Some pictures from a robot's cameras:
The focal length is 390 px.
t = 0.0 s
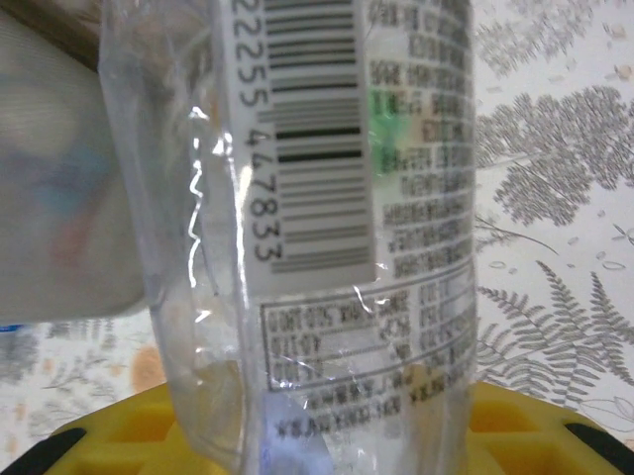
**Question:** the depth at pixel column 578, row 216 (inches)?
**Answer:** 9.0 inches

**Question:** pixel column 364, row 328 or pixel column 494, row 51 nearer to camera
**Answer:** Pixel column 364, row 328

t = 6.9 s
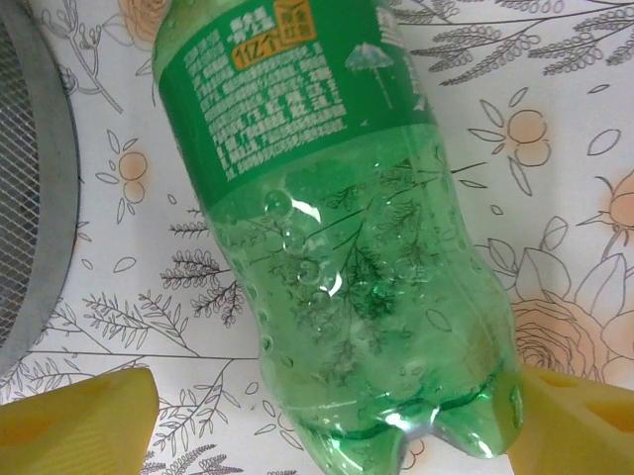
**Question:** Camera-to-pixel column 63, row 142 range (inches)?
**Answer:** 5.8 inches

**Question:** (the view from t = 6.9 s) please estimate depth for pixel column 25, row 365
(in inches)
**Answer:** 6.6 inches

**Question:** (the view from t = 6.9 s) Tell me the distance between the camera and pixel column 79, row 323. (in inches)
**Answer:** 6.3 inches

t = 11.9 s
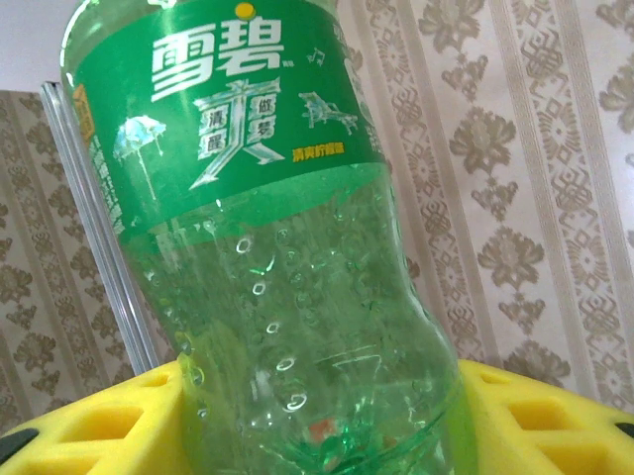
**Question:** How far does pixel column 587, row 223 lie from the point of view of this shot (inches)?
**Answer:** 15.1 inches

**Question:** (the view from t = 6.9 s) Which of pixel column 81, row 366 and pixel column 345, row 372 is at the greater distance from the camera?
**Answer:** Pixel column 81, row 366

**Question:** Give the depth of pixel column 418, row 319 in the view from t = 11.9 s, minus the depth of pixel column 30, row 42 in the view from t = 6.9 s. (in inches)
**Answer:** -2.9 inches

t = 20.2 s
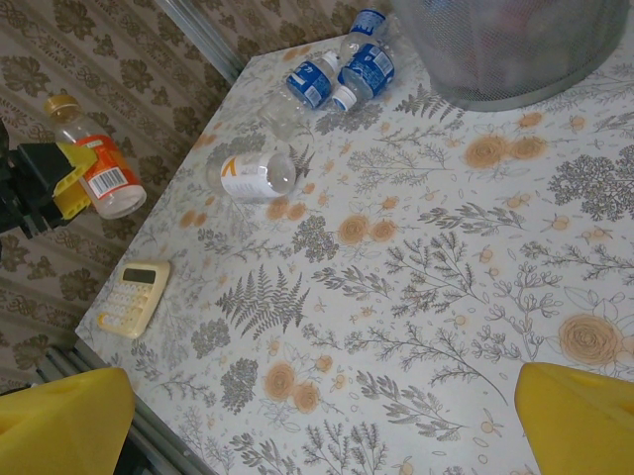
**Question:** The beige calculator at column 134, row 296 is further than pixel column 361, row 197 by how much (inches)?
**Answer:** 5.1 inches

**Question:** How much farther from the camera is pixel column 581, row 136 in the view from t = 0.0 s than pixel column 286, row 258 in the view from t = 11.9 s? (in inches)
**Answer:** 6.8 inches

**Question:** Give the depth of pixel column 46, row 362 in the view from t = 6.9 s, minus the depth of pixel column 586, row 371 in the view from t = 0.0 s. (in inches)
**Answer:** -1.8 inches

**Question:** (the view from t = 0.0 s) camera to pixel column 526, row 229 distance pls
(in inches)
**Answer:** 9.4 inches

